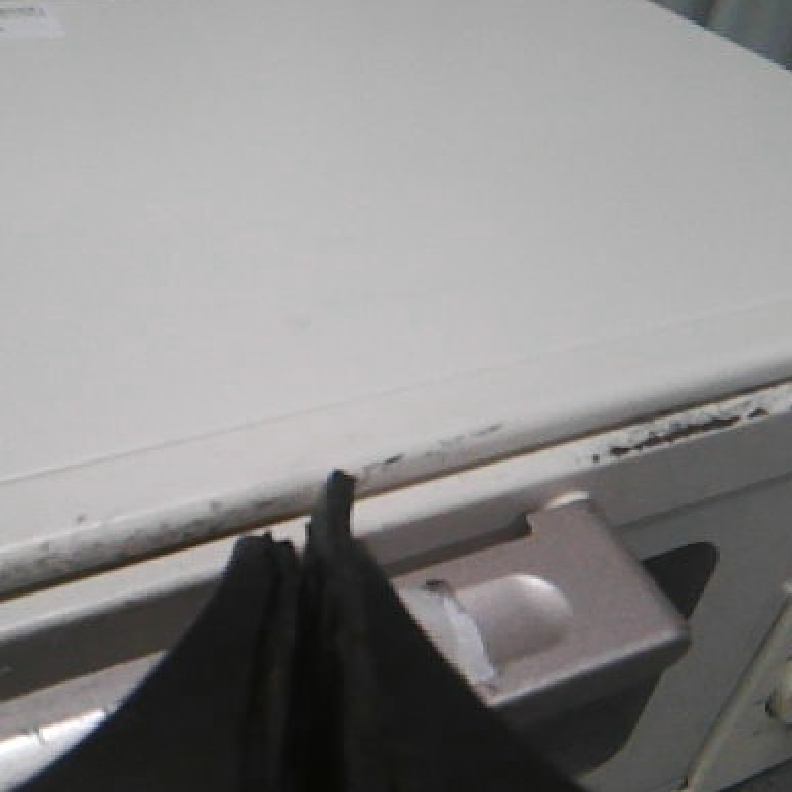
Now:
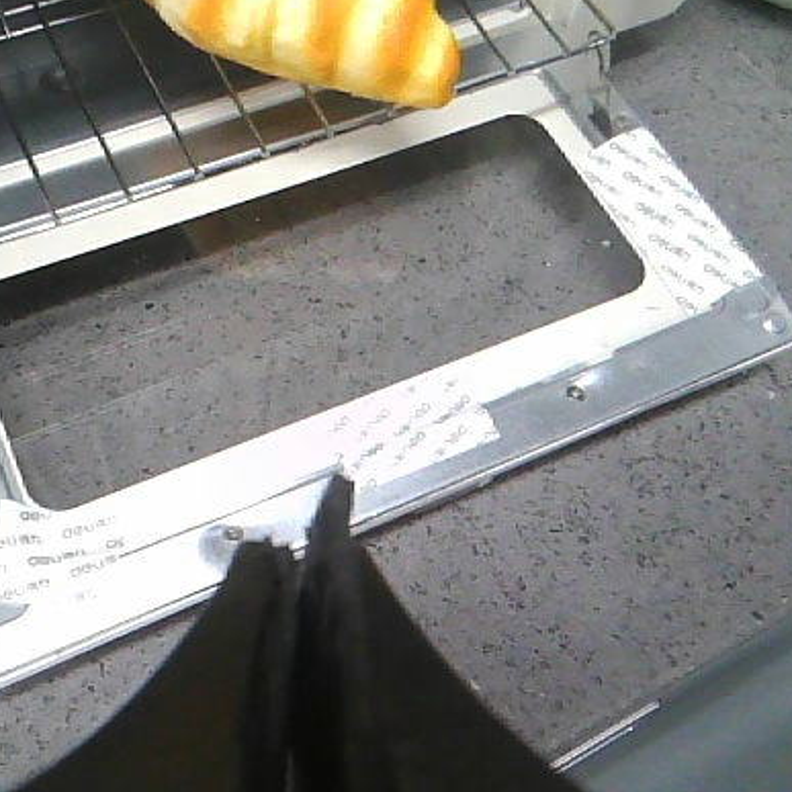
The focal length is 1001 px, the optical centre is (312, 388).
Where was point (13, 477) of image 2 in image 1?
out of view
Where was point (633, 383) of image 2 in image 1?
out of view
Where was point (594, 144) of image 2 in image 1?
out of view
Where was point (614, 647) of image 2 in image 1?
out of view
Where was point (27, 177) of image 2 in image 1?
out of view
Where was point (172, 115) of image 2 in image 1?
out of view
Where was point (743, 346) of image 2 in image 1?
out of view
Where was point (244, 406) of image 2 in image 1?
out of view
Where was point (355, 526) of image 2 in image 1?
out of view
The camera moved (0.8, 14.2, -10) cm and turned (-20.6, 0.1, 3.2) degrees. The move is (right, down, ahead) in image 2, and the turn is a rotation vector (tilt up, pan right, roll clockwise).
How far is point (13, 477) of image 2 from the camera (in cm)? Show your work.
Same point in image 1: out of view, so can't triangulate
Estimated depth: about 30.0 cm
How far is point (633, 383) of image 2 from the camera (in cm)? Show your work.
Same point in image 1: out of view, so can't triangulate
Estimated depth: about 32.7 cm
